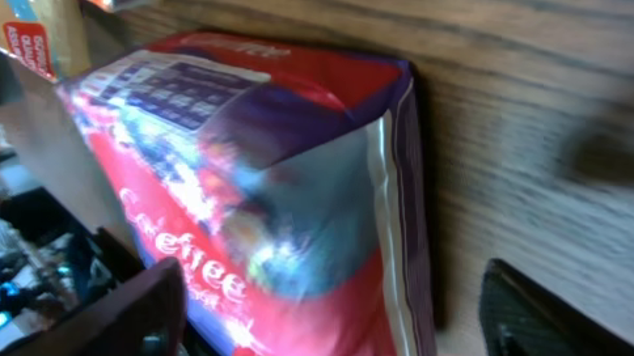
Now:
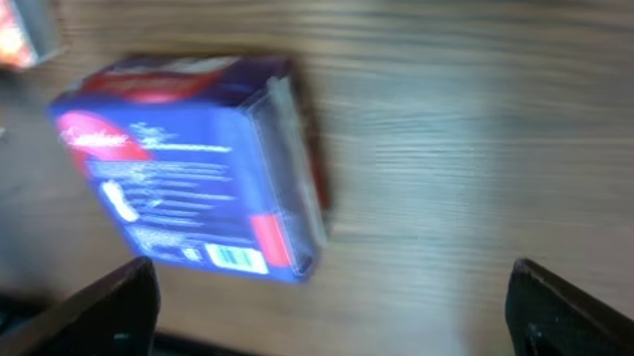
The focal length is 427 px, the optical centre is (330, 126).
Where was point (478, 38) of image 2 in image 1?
out of view
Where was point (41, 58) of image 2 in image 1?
[125, 2]
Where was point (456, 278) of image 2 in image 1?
out of view
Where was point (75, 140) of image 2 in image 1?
[112, 140]
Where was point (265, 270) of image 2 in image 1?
out of view
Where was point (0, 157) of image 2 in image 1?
hidden
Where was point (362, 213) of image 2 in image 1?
out of view
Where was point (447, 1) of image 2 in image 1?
out of view
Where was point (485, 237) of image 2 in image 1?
out of view
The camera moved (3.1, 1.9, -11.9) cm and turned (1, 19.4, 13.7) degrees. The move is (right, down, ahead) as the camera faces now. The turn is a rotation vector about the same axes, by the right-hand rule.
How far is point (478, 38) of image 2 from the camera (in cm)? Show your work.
Match in image 1: out of view, so can't triangulate
Estimated depth ≈ 19.0 cm
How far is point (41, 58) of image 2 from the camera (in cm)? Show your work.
Match in image 1: (125, 2)
Lens distortion: small
Corrected for the turn = (125, 2) rotated by (-1, -19.4, -13.7) degrees = (-128, 63)
Parallax in x = -128 − 41 = -169 px
Pixels from centre = -128 − 330 = -458 px
Depth = (focal length × move right − pixels from centre × move ahead) ÷ parallax = (427 × 3.1 − (-458) × (-11.9)) ÷ (-169) = (1323.7 − 5450.2) ÷ (-169) = -4126.5 ÷ (-169) = 24.4 cm
